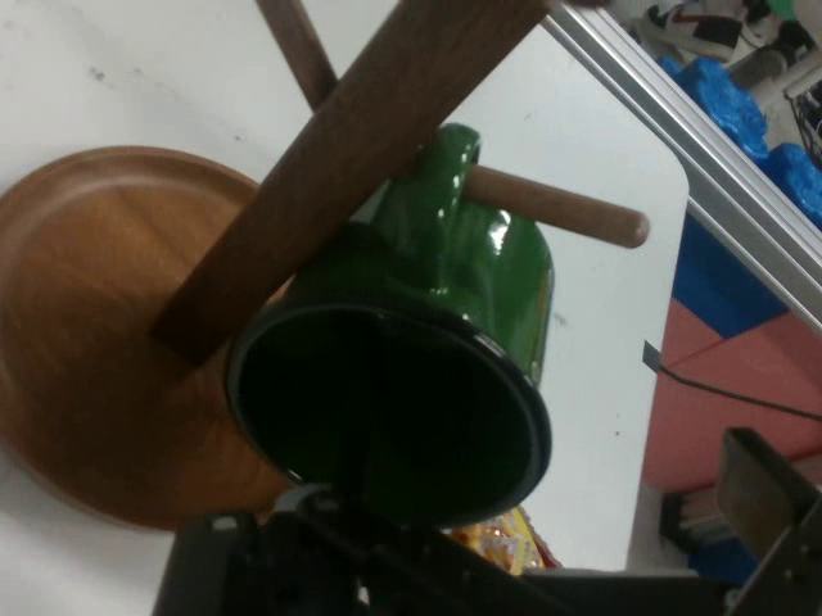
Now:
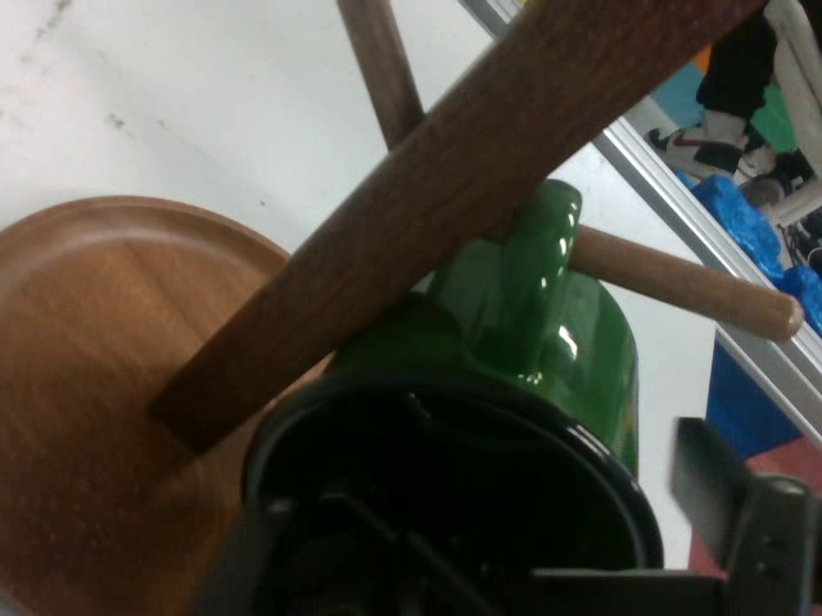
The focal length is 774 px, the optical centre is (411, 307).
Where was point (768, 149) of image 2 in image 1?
[775, 17]
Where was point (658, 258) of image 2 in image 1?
[533, 189]
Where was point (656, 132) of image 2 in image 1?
[655, 9]
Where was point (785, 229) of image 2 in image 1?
[793, 99]
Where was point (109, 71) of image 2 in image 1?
[85, 26]
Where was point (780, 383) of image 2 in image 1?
[763, 260]
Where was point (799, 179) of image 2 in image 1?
[803, 48]
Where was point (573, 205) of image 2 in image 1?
[467, 146]
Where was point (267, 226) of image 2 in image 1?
[243, 159]
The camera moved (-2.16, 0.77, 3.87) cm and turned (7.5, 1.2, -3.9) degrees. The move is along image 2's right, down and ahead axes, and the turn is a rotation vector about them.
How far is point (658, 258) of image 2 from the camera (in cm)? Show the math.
Match in image 1: (533, 189)
Lens distortion: small
Without the rotation = (533, 189) rotated by (-7.5, -1.2, 3.9) degrees = (519, 299)
Disparity in x = 519 - 658 = -139 px
Pixels from centre = 519 - 411 = 108 px
Depth = (focal length * move right - pixels from centre * move ahead) / disparity = (774 * (-2.16) - 108 * 3.87) / (-139) = (-1671.84 - 417.96) / (-139) = -2089.8 / (-139) = 15.0 cm
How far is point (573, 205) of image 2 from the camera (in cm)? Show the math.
Match in image 1: (467, 146)
Lens distortion: small
Without the rotation = (467, 146) rotated by (-7.5, -1.2, 3.9) degrees = (457, 253)
Disparity in x = 457 - 573 = -116 px
Pixels from centre = 457 - 411 = 46 px
Depth = (focal length * move right - pixels from centre * move ahead) / disparity = (774 * (-2.16) - 46 * 3.87) / (-116) = (-1671.84 - 178.02) / (-116) = -1849.86 / (-116) = 15.9 cm
